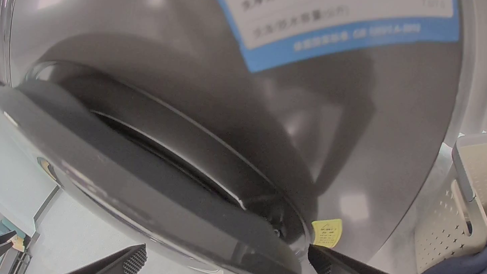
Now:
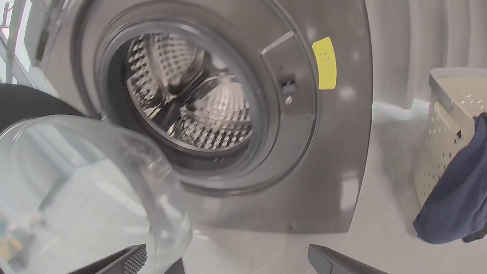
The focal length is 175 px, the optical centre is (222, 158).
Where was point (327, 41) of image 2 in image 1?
[336, 222]
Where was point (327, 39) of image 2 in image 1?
[336, 220]
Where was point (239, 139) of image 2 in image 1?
hidden
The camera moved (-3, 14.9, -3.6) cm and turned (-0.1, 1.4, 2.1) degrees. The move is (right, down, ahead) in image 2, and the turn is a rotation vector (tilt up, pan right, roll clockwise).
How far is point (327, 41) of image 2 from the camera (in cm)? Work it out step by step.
Match in image 1: (336, 222)
Lens distortion: too large to triangulate
Depth by eye: about 13.2 cm
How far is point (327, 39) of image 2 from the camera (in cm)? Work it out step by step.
Match in image 1: (336, 220)
Lens distortion: too large to triangulate
Depth by eye: about 13.1 cm
